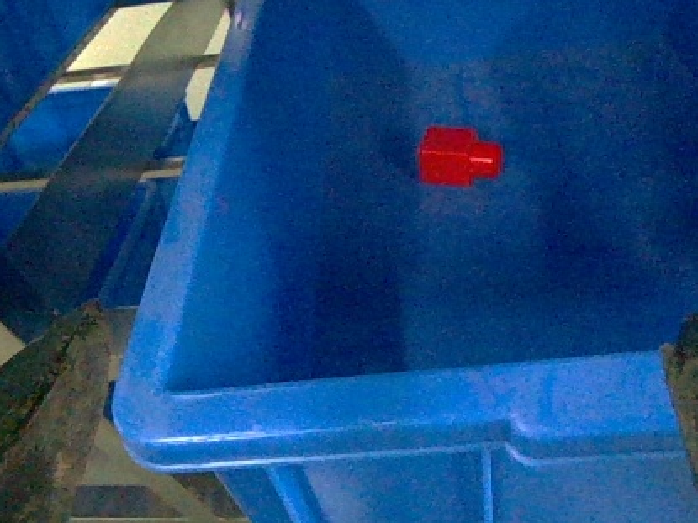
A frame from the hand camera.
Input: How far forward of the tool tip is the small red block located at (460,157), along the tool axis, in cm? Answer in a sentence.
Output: Along the tool axis, the small red block located at (460,157) sits beyond the tool tip by 35.9 centimeters.
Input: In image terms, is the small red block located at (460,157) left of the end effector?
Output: No
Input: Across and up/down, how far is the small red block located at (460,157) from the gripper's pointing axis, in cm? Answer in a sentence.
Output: Aligning the claw with the small red block located at (460,157) in the gripper's frame takes 8.1 centimeters right and 16.7 centimeters down.
